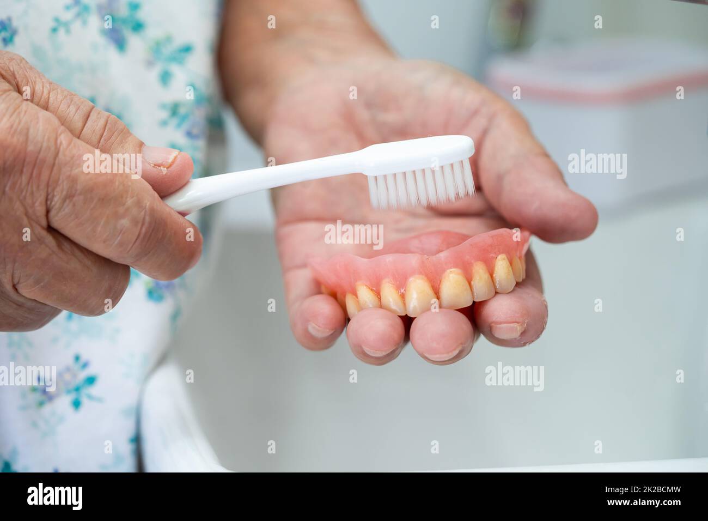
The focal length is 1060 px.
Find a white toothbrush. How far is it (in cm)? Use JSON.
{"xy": [379, 163], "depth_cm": 32.0}
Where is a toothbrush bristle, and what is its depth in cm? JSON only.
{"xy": [422, 186], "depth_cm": 33.0}
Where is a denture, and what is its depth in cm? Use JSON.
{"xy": [426, 273], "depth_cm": 30.9}
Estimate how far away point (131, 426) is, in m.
0.356
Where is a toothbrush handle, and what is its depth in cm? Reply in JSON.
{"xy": [256, 181], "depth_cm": 30.6}
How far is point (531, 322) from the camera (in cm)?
30.0
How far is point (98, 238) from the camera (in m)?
0.284
